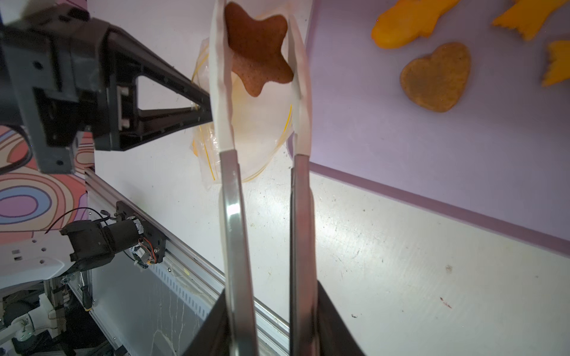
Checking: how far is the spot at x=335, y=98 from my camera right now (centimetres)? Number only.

23.2

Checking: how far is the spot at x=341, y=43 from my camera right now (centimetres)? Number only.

22.2

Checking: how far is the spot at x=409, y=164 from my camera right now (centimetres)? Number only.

20.7

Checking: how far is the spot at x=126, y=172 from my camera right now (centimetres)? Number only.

48.5

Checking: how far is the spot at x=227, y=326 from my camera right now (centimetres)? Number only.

7.3

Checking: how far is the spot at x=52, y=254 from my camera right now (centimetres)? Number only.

33.9

